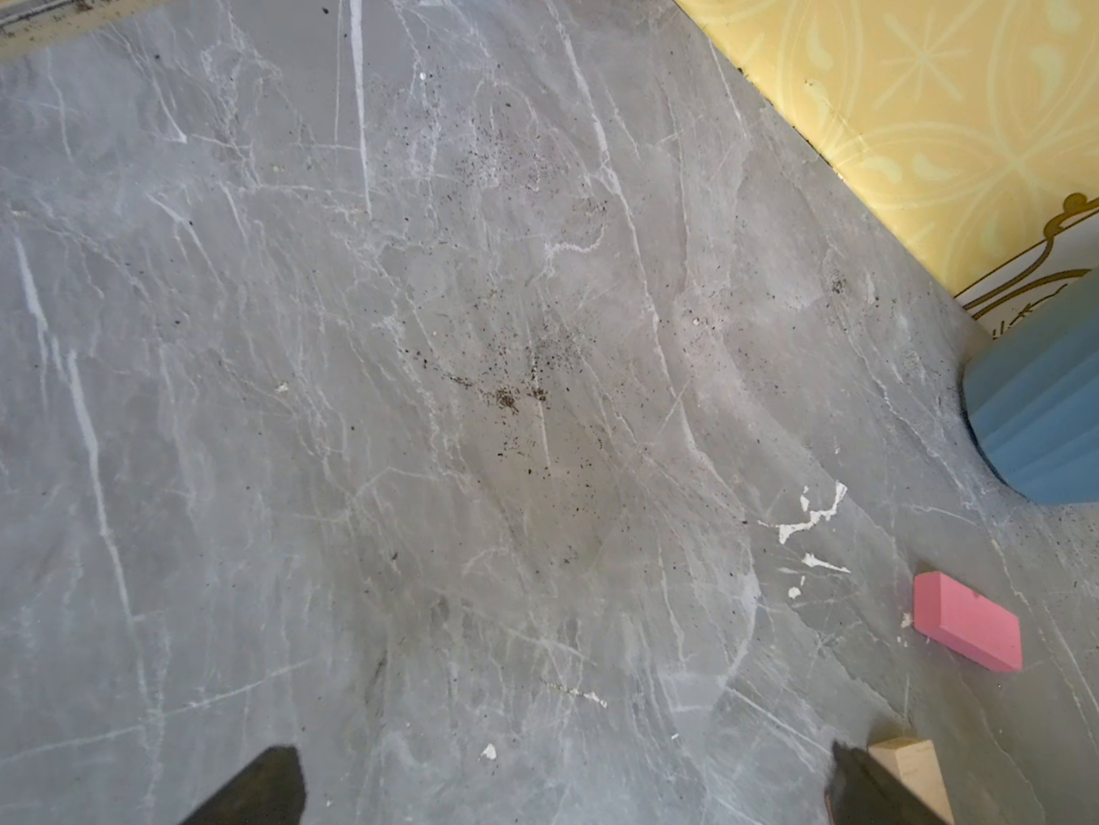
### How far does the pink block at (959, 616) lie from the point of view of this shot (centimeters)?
27.5 centimeters

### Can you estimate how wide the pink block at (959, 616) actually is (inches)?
1.3 inches

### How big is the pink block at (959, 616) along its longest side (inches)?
2.5 inches

